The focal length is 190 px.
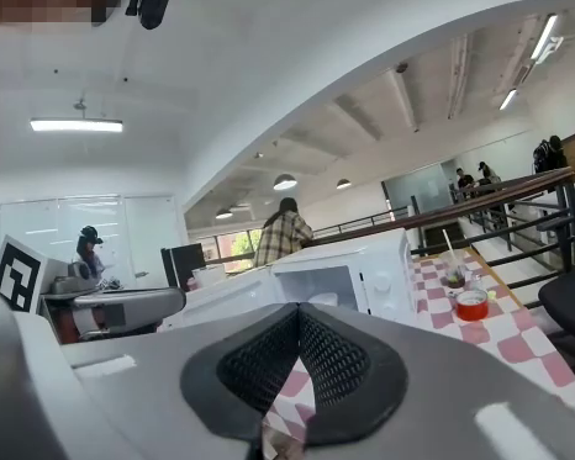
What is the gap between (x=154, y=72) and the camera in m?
2.017

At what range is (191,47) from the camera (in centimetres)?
183.4

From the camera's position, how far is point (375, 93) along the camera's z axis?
3.597 metres

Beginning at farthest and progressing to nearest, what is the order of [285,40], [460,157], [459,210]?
[460,157]
[285,40]
[459,210]

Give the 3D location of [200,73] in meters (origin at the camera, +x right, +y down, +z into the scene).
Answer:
(-1.499, -2.540, 2.341)

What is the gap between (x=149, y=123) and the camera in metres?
3.029

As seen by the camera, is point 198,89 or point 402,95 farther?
point 402,95

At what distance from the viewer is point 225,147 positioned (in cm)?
254.9

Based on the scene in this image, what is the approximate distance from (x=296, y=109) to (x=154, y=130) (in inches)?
138.26

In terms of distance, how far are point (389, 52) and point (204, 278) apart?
2.692 metres

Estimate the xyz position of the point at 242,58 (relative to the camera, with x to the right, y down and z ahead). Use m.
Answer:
(-0.703, -2.457, 2.043)

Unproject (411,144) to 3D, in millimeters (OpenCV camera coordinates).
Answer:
(4205, -2824, 5161)

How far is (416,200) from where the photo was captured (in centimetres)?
546.6

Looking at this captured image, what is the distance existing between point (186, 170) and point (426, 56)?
5.667 m

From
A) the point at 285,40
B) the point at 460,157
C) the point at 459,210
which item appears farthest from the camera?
the point at 460,157

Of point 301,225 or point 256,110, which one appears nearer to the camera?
point 301,225

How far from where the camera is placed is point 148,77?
6.738 ft

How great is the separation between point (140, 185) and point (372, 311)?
449.1 centimetres

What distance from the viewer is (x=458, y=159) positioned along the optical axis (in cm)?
437.7

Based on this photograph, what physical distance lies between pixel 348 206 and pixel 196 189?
16.952ft

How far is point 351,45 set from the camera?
113.5 centimetres

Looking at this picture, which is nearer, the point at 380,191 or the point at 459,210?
the point at 459,210

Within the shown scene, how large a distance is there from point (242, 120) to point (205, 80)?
4.616ft
